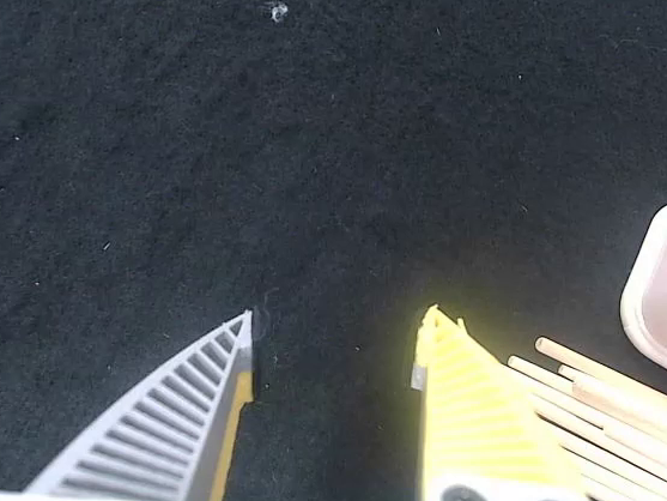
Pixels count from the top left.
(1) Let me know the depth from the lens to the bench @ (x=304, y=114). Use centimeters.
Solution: 22.4 centimeters
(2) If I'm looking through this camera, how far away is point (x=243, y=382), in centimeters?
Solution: 11.4 centimeters
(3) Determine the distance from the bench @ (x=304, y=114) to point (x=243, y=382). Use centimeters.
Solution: 13.9 centimeters
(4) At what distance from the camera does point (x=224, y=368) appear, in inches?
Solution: 4.3 inches
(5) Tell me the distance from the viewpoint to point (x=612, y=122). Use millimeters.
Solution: 246 millimeters
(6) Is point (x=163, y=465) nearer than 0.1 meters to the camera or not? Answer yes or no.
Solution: yes
